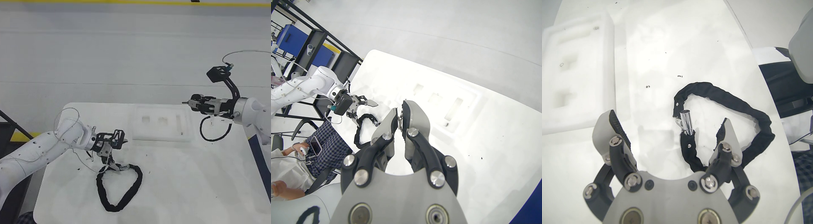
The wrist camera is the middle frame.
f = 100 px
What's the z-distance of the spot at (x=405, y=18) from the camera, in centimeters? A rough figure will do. 149 cm from the camera.
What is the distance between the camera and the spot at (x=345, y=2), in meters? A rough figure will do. 2.59 m.
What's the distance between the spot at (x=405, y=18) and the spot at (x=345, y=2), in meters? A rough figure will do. About 2.58 m, straight-line.
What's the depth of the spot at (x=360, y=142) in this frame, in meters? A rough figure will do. 0.57 m from the camera.
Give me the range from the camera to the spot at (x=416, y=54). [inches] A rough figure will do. Maybe 51 in.
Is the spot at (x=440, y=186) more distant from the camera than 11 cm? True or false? False.
